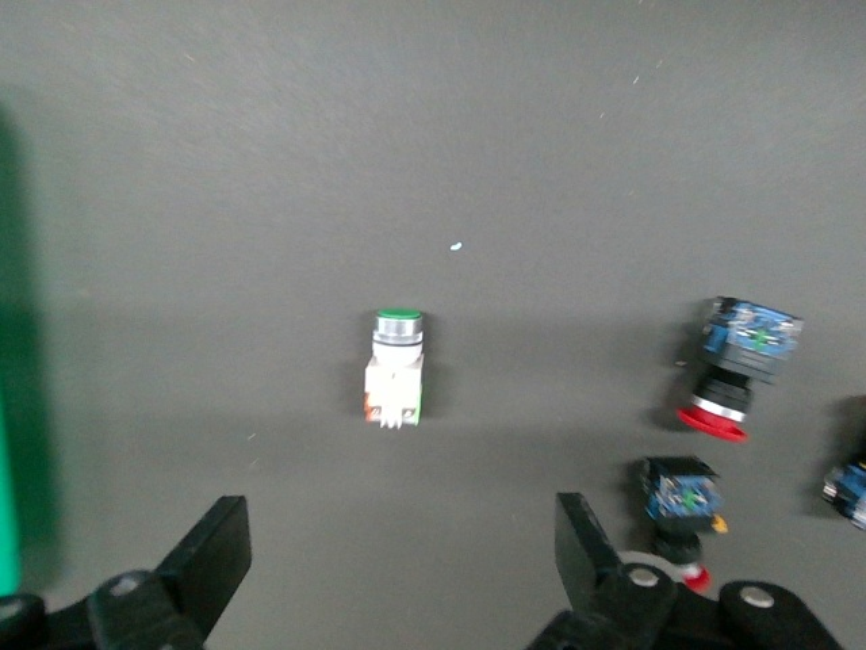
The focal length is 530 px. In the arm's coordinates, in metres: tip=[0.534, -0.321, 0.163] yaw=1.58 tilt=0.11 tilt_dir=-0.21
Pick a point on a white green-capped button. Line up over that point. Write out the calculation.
White green-capped button: at (395, 369)
Going straight down, the gripper lands at: (424, 397)
Error right in the image ≈ -0.015 m
Error up in the image ≈ 0.016 m
Image right, in the arm's axes = (cos(yaw), sin(yaw)) = (cos(1.58), sin(1.58)) = (-0.009, 1.000)
Image up, in the arm's axes = (-sin(yaw), cos(yaw)) = (-1.000, -0.009)
Move = error right · image right + error up · image up = -0.015 · (-0.009, 1.000) + 0.016 · (-1.000, -0.009) = (-0.016, -0.015) m
Goal = tip + move = (0.534, -0.321) + (-0.016, -0.015) = (0.518, -0.336) m
Distance to move = √((-0.016)² + (-0.015)²) = 0.022 m
Already lined up (within 0.02 m)? 0.022 ≥ 0.02, so no
